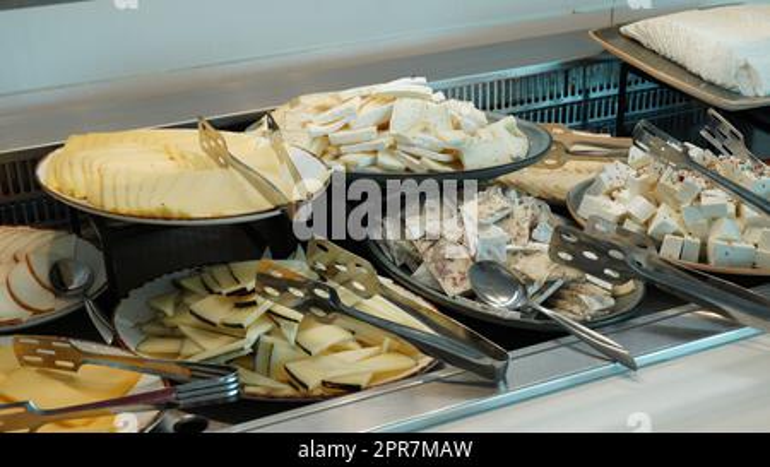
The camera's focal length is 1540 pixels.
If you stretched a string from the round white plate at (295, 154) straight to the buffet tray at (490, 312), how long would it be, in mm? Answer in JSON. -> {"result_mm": 270}
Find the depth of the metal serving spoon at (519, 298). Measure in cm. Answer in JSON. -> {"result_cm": 145.6}
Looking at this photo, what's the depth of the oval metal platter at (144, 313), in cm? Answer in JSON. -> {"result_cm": 146.6}
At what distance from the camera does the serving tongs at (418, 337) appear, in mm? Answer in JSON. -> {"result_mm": 1382}
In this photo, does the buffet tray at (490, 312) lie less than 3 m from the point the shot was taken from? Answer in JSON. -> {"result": true}
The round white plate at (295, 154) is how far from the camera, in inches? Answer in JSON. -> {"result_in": 61.3}
